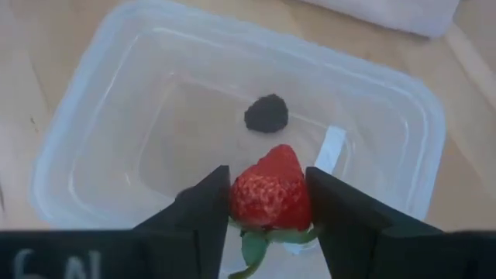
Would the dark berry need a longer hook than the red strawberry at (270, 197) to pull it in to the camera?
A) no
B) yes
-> B)
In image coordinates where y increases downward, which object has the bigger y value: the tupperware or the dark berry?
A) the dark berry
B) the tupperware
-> A)
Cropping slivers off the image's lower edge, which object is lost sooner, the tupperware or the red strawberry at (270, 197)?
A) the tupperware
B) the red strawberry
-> B)
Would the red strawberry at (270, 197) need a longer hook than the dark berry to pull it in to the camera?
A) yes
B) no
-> B)
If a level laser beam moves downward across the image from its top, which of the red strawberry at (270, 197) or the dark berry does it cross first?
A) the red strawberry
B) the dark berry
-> B)
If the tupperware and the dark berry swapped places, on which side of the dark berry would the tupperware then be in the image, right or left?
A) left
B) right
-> B)
